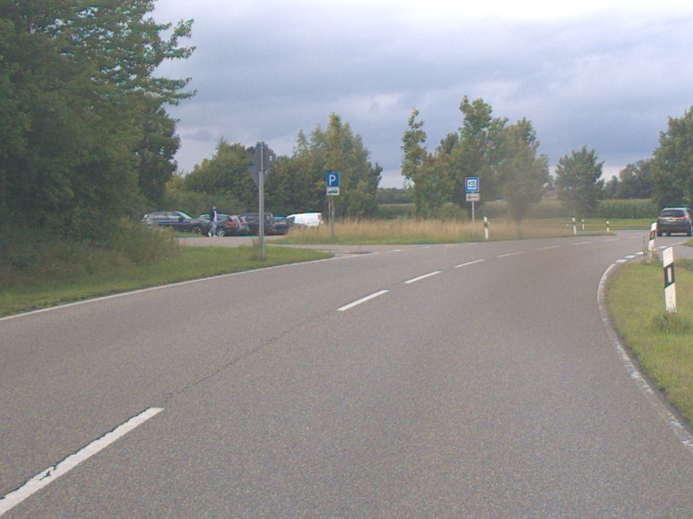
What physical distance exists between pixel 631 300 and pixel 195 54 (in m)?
12.7

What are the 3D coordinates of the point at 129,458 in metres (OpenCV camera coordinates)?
(-1.29, 1.13, 6.86)

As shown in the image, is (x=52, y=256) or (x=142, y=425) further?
(x=52, y=256)

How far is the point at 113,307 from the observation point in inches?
638

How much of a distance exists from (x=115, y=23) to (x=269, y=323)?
1192cm

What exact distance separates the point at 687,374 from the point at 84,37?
17.9 metres

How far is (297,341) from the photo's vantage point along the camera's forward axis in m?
12.5

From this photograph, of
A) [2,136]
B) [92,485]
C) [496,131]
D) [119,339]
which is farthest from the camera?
[496,131]

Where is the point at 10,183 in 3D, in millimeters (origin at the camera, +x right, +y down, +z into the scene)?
(-7665, -1673, 26149)

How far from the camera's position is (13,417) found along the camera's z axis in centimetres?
797

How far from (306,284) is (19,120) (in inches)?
238

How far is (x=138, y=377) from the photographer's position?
9903 mm

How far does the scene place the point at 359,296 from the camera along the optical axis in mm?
18732

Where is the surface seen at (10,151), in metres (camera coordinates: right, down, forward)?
(-6.20, -1.92, 21.16)

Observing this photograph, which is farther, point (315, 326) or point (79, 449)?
point (315, 326)

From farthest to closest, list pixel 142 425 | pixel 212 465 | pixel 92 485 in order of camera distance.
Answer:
pixel 142 425, pixel 212 465, pixel 92 485

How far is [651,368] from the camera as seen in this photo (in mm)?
10652

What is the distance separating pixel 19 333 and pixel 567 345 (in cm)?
616

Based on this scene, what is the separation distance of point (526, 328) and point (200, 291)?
22.7 ft

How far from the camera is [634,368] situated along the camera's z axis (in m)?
10.9

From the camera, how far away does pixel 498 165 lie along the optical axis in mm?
71420

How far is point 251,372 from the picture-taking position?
1034 centimetres

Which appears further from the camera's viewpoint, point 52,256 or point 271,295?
point 52,256
